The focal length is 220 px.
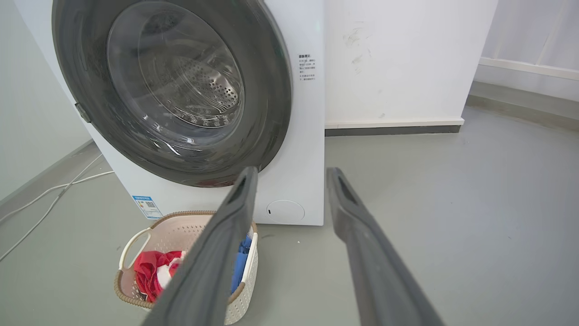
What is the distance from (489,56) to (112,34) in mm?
1850

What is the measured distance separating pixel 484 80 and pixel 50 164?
2.514 metres

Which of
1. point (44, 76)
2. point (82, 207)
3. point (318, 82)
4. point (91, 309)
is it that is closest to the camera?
point (318, 82)

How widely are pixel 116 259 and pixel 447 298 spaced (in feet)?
3.070

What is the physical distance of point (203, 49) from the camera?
0.446m

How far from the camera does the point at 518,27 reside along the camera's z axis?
1.150 m

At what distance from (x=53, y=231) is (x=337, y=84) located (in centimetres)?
129.0

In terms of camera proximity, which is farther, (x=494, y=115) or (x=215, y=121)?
(x=494, y=115)

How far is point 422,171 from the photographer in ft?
2.903

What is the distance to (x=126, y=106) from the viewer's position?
51.9 cm

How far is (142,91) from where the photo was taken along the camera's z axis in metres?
0.530

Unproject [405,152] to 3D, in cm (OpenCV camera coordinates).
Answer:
(53.1, -4.0, 99.3)

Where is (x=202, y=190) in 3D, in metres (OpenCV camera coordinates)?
(-0.244, 0.084, 0.646)

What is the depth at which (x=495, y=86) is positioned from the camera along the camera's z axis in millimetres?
1341

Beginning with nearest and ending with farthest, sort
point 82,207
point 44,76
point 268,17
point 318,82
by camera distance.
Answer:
point 268,17 < point 318,82 < point 82,207 < point 44,76

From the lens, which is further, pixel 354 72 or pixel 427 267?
pixel 354 72

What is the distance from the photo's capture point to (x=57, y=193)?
1014 millimetres

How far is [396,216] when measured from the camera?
726mm

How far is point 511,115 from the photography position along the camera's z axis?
1.157 m

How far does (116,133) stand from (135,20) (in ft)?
0.843

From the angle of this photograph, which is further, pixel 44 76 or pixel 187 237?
pixel 44 76

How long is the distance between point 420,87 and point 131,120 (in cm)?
108.2

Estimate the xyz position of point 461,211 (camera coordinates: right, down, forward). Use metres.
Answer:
(0.568, 0.164, 0.711)
